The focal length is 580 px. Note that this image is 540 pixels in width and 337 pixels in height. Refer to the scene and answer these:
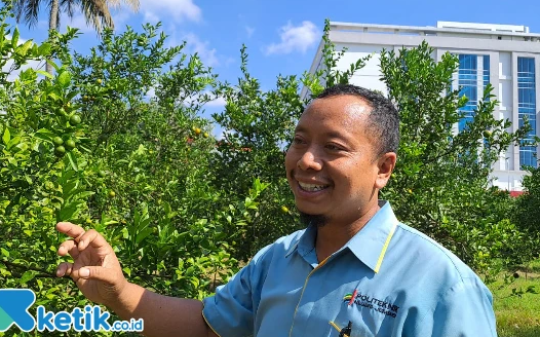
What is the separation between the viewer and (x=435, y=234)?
4.39m

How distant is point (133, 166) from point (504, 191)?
180 inches

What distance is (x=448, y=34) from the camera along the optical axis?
48979mm

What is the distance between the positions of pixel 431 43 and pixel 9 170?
4779cm

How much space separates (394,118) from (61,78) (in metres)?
1.27

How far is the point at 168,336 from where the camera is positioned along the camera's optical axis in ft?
5.55

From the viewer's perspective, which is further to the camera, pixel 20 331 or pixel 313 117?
pixel 20 331

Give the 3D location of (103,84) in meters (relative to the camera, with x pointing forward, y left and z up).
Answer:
(5.33, 1.54, 0.77)

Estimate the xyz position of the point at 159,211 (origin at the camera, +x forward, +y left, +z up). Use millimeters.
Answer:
(3675, 701, -270)

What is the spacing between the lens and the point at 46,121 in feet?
6.76

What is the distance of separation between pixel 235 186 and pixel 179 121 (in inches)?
69.7

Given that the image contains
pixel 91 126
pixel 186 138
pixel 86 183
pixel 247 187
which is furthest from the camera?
pixel 186 138

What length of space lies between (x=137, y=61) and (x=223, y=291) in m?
4.46

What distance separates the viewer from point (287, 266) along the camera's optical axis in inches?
60.6

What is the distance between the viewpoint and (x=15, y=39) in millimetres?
2084

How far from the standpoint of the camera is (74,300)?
7.67ft

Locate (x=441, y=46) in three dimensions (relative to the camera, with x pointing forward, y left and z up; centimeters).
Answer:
(4731, -1413, 1000)

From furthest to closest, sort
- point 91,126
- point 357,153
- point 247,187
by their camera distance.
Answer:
point 91,126 > point 247,187 > point 357,153

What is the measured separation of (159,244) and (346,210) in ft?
2.71

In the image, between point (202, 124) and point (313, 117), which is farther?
point (202, 124)

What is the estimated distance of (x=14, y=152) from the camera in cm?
218

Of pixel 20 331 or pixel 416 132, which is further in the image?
pixel 416 132

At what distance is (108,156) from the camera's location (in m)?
4.06
